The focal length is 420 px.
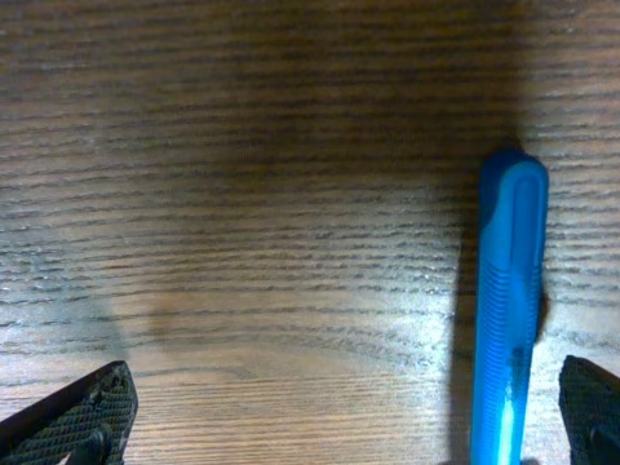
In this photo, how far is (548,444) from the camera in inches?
4.70

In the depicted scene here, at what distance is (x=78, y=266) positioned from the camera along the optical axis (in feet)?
0.31

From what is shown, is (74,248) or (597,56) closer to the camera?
(597,56)

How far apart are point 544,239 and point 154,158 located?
7.7 cm

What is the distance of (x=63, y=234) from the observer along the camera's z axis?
90 mm

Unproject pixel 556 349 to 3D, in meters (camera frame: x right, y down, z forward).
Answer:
(0.062, 0.030, 0.101)

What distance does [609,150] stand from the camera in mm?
77

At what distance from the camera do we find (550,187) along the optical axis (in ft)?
0.27

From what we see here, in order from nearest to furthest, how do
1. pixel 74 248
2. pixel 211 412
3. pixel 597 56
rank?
1. pixel 597 56
2. pixel 74 248
3. pixel 211 412

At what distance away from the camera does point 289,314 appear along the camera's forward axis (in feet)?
0.32

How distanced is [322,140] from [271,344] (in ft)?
0.17

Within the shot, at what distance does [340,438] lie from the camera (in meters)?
0.12

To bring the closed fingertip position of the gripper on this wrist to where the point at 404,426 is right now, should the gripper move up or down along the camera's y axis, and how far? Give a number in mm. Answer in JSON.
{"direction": "down", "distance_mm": 20}

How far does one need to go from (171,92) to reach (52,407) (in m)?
0.06

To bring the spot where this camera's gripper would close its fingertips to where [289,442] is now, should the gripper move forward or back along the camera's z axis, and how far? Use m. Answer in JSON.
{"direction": "forward", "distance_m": 0.026}

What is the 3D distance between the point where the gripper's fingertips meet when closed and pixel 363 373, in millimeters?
15

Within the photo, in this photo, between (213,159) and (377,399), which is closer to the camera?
(213,159)

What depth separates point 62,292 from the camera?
9.7 centimetres

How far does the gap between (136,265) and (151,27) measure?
4.8cm

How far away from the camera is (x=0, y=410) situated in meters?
0.12

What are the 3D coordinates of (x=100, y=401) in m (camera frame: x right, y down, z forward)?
(-0.042, 0.034, 0.087)

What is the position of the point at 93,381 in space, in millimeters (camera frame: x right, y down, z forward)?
(-43, 30, 86)

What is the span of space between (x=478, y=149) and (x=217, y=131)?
0.05m

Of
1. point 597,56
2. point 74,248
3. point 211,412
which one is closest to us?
point 597,56

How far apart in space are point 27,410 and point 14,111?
0.173ft

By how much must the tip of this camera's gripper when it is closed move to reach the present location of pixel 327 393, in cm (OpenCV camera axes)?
(-0.1, 0.8, 1.6)

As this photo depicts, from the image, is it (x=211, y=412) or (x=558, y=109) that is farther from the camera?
(x=211, y=412)
